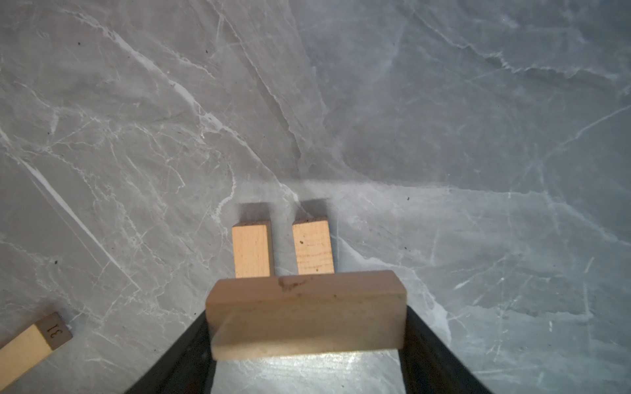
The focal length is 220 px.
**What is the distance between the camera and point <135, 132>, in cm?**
Its depth is about 16.7cm.

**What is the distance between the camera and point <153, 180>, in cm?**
Its depth is about 16.9cm.

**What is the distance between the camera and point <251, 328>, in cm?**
Its depth is about 8.2cm.

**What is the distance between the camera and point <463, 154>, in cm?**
Its depth is about 15.4cm.

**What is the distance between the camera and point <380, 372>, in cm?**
Its depth is about 16.6cm.

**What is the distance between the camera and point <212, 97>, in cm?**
Its depth is about 16.2cm.

